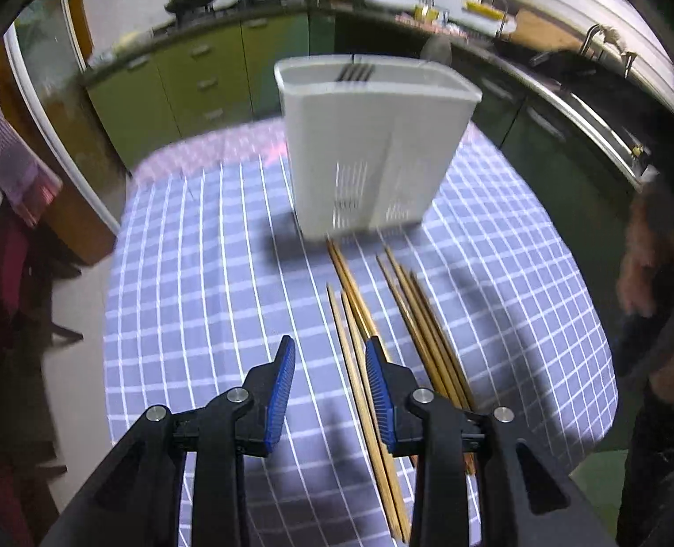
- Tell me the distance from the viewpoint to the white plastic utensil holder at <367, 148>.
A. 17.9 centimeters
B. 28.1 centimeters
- A.
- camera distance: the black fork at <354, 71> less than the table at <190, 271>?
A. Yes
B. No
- A.
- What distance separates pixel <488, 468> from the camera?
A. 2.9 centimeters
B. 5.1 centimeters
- B.
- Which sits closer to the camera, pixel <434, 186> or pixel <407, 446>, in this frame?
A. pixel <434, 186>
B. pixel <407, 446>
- B.
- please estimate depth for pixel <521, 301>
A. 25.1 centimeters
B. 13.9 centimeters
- A.
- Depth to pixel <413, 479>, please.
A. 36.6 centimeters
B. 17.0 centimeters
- B.
